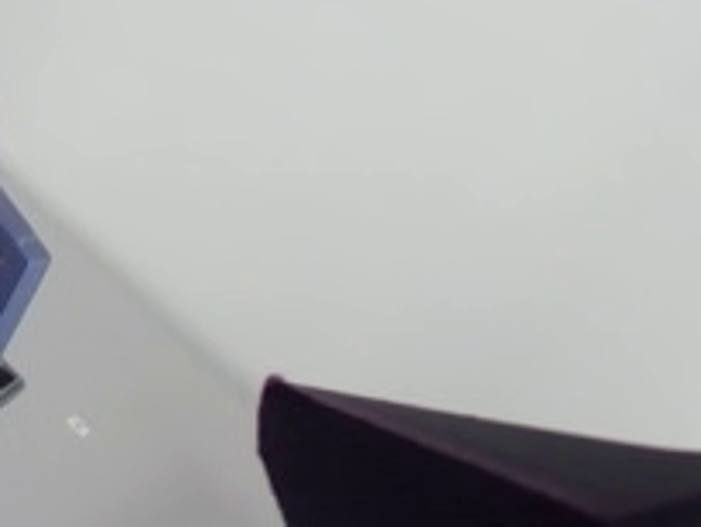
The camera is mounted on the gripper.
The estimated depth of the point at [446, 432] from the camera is 0.080 metres.
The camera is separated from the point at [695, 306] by 0.758 metres.
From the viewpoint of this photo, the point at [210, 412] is 0.719 metres away.
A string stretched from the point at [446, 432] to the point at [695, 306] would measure 0.768 metres.
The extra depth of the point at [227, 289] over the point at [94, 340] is 0.148 metres.
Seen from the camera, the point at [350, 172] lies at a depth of 0.786 metres.
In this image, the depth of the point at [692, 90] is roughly 0.731 metres.
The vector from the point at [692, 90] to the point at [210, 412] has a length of 0.574 metres.
